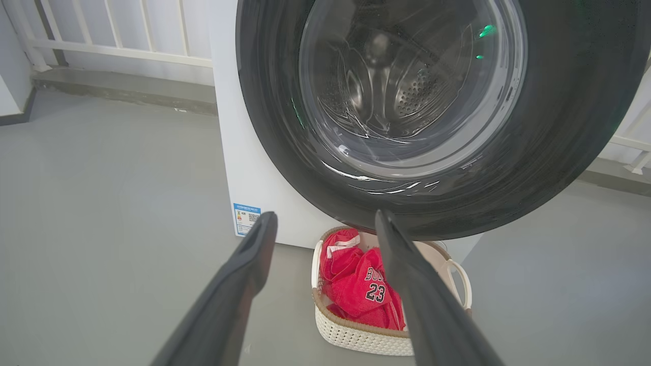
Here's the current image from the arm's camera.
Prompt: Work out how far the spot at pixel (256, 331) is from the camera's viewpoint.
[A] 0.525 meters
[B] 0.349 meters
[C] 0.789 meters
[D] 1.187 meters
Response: [A]

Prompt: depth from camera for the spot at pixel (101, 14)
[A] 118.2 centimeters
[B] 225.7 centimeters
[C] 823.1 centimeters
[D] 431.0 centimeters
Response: [A]

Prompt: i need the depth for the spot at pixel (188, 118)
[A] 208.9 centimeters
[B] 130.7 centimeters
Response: [B]

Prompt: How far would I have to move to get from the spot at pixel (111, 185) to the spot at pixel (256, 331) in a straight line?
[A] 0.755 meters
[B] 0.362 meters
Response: [A]

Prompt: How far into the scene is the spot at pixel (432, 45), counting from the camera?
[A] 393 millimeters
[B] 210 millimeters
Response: [A]

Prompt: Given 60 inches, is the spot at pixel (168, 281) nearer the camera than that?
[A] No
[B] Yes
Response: [B]

